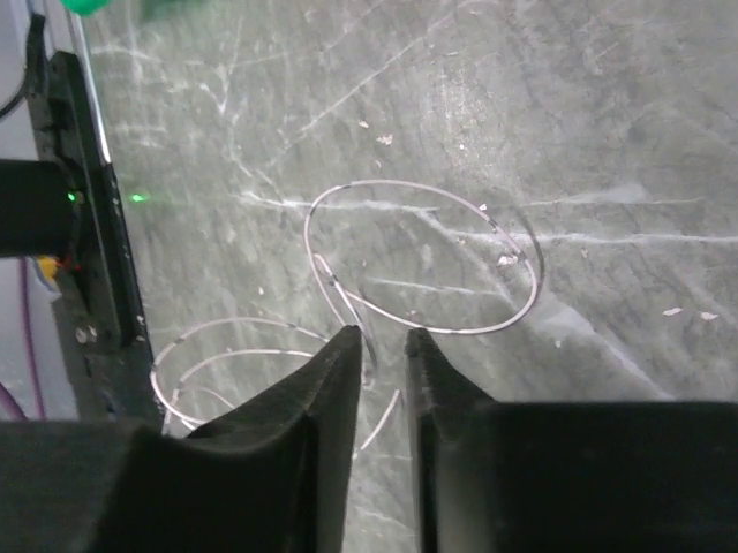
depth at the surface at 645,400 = 0.149 m
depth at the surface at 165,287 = 0.308 m
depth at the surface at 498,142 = 0.165 m
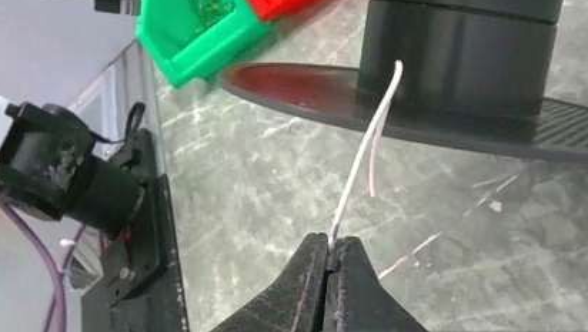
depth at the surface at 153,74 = 0.759 m
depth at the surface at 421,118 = 0.210 m
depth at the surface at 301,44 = 0.577 m
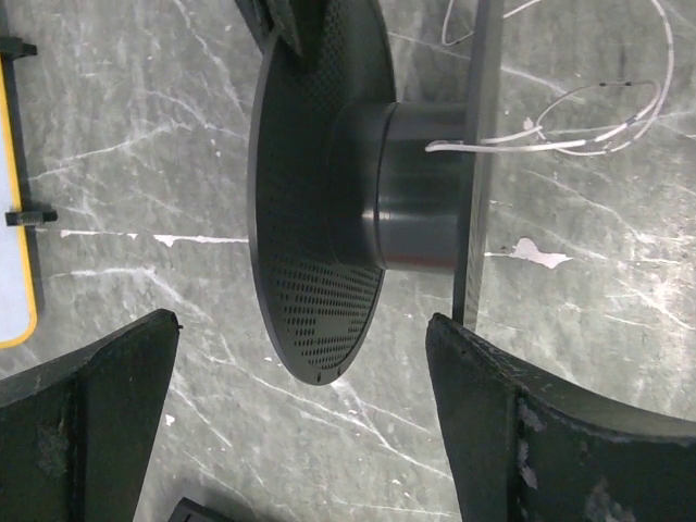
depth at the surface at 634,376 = 0.315 m
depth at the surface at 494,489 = 0.093 m
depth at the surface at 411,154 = 0.190 m
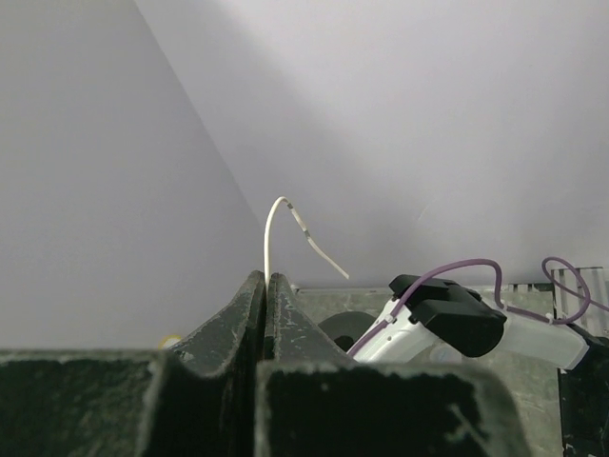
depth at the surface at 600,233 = 0.860 m
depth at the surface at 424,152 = 0.888 m
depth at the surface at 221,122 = 1.033 m
